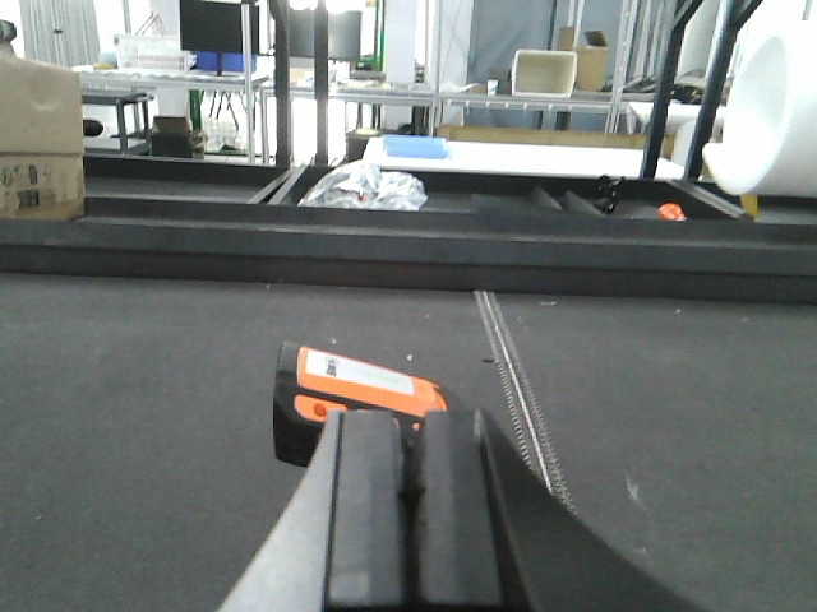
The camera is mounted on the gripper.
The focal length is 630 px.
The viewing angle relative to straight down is 66°.
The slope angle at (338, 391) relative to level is 28°.
